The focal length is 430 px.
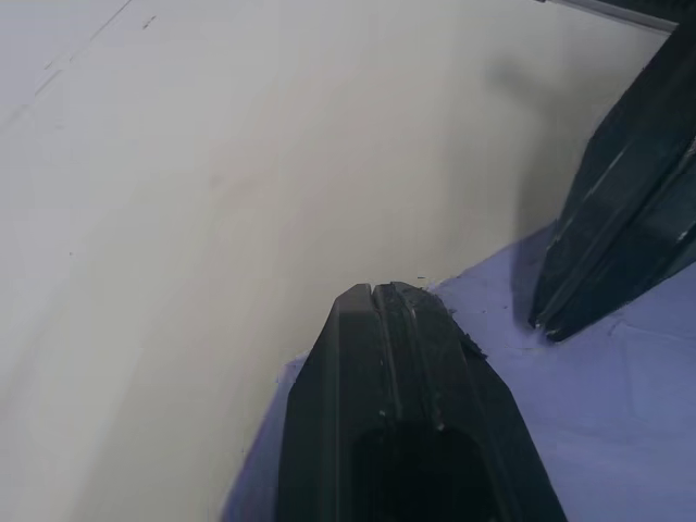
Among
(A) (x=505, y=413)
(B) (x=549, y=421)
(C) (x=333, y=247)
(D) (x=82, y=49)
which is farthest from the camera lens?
(D) (x=82, y=49)

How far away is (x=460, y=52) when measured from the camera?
0.145 metres

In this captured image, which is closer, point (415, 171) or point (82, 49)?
point (415, 171)

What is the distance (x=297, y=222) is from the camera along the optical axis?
119 millimetres

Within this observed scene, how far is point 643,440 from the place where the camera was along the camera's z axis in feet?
0.257

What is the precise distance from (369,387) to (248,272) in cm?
6.1

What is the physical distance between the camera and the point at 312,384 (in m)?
0.064

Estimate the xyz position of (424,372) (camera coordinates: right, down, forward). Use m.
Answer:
(0.011, 0.016, 0.063)

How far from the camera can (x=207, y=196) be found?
13.0 centimetres

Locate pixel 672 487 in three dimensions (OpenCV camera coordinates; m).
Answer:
(0.057, 0.040, 0.074)

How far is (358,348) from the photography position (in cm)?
6.6

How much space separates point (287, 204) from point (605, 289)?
0.081 metres

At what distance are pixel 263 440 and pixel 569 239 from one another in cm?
7.1

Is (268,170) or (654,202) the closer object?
(654,202)

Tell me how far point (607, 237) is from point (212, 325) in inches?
3.44

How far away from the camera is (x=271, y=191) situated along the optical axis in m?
0.126

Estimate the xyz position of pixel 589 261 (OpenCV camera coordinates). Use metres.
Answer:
(0.044, 0.000, 0.078)

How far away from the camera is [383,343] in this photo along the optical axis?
67mm

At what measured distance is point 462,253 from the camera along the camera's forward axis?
10.4 cm

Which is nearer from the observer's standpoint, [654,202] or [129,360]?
[654,202]

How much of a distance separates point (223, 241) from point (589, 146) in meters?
0.091

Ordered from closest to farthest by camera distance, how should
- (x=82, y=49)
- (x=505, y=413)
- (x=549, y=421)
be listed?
1. (x=505, y=413)
2. (x=549, y=421)
3. (x=82, y=49)

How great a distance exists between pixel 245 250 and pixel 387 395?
0.227 ft
